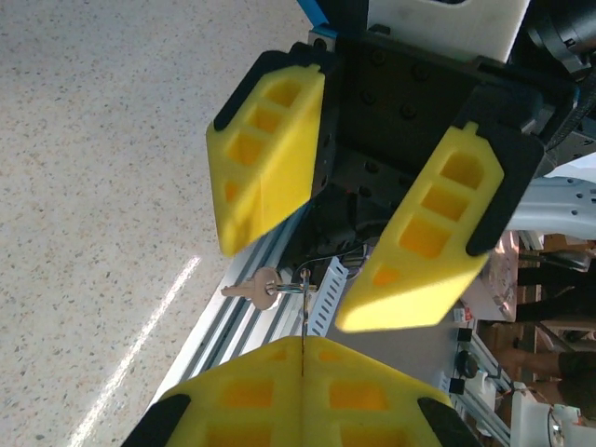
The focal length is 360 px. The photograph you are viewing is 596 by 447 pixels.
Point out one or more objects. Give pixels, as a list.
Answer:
- spare key (253, 290)
- small wire ring (288, 288)

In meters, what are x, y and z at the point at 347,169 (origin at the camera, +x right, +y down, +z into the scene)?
(0.022, -0.024, 0.163)

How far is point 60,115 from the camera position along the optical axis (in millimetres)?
304

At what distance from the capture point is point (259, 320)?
41.7 cm

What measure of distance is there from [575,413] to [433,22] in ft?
3.865

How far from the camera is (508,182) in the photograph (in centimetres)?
9.5

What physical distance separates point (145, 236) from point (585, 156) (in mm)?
354

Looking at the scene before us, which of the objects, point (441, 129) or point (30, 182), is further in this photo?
point (30, 182)

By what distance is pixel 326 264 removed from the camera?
499 mm

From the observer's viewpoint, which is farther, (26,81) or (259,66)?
(26,81)

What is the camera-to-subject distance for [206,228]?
0.386 m

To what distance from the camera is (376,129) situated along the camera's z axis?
0.470ft

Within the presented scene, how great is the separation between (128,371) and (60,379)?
0.170 feet

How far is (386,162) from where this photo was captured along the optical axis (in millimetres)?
150

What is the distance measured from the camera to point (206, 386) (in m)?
0.066

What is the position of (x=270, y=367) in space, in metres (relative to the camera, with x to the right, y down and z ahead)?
(-0.006, 0.029, 0.074)

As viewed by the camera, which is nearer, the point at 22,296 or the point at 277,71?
the point at 277,71

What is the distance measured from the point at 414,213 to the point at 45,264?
0.297 metres
